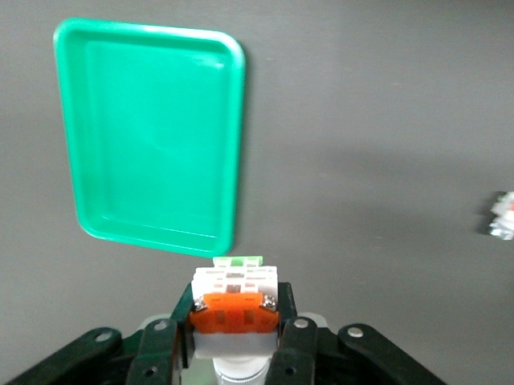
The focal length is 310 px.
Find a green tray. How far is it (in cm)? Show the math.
Pixel: (152, 94)
Edge pixels: (136, 245), (151, 26)
Size in the image = √((151 - 136)² + (245 - 26)²) = 220 px
Actual size ≈ 33.2 cm
Distance = focal length × actual size / size in the image = 310 × 33.2 / 220 = 46.8 cm
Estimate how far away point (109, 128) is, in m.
0.482
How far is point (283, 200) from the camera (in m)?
0.480
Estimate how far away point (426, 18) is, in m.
0.369
